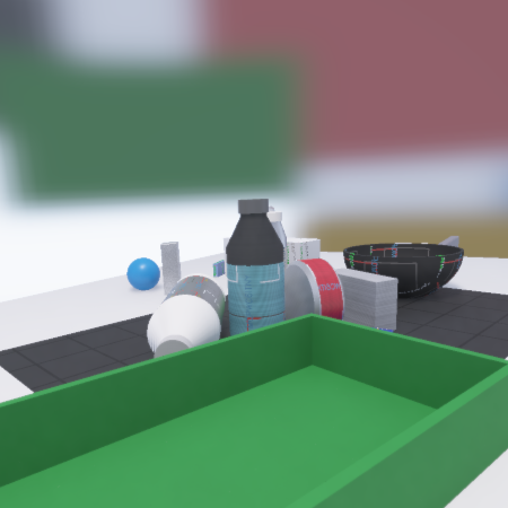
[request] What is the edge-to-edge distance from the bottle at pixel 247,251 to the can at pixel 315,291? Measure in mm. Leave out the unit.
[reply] 17
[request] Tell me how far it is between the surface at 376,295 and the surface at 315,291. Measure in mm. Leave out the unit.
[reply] 82
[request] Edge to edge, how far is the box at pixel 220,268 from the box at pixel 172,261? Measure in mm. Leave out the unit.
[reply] 123
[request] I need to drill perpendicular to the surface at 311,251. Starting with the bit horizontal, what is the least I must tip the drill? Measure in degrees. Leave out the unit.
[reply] 0
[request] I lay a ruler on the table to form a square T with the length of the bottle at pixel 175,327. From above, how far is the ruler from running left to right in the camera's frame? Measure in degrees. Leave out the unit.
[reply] 1
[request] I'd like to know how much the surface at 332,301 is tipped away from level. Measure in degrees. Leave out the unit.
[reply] 82
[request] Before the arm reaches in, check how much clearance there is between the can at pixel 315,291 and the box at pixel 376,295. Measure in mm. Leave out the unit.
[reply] 40
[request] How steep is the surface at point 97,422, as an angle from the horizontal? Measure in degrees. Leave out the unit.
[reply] 90
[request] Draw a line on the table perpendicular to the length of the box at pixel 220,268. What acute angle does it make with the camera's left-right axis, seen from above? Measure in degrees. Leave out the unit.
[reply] 17
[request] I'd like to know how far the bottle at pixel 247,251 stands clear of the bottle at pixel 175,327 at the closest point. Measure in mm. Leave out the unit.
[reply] 7
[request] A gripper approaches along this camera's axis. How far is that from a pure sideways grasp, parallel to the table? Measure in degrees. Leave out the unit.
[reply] 8
